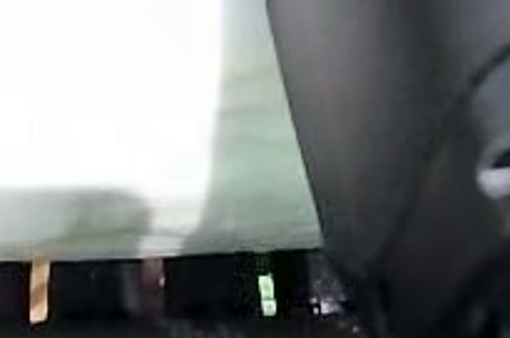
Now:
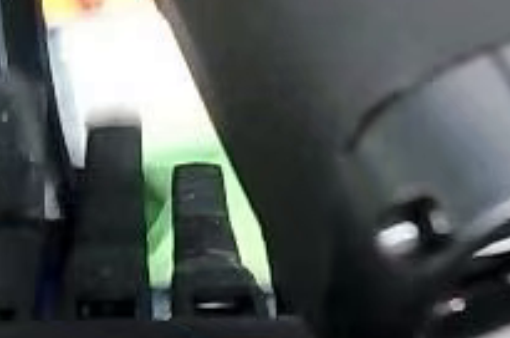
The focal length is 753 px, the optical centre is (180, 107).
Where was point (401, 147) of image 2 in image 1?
moved
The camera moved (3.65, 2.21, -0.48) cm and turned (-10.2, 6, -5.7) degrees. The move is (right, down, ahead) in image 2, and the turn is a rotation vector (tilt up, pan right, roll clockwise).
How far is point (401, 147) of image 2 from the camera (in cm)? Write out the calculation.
In image 1: it moved, so can't triangulate
Depth by eye ≈ 5.3 cm
